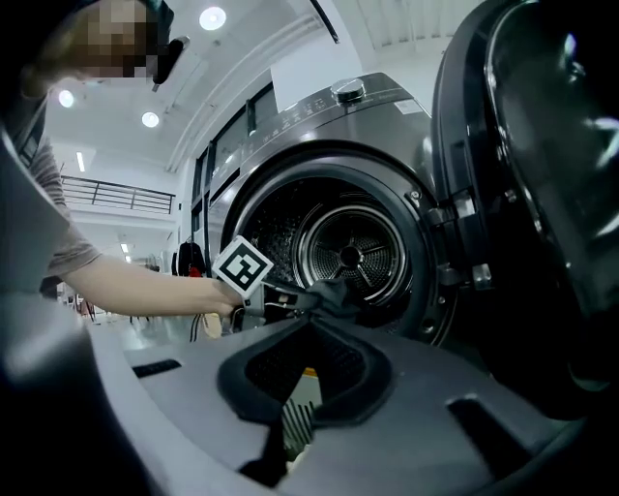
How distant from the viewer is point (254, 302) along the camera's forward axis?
0.660 feet

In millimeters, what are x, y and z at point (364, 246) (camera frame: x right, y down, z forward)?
(252, -1, 640)

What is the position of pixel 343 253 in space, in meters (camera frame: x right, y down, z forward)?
(0.166, 0.032, 0.682)

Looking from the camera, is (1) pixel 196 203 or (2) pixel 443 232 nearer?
(2) pixel 443 232

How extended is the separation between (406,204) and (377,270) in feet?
1.627

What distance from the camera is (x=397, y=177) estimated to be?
6.85 inches

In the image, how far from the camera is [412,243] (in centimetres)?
16.8

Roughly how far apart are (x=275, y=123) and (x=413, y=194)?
0.314 meters

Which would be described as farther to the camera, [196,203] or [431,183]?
[196,203]

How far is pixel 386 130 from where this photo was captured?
16.8 centimetres

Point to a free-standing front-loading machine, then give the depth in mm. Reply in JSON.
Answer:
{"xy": [289, 127], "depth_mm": 241}

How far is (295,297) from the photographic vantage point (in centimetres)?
23.8

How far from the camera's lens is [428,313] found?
0.153m

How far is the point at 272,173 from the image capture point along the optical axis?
0.911 ft

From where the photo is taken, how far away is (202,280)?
0.698 feet

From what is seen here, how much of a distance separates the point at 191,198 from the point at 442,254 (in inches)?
196.78

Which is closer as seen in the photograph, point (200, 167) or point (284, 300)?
point (284, 300)

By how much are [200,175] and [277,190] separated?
497.8 cm
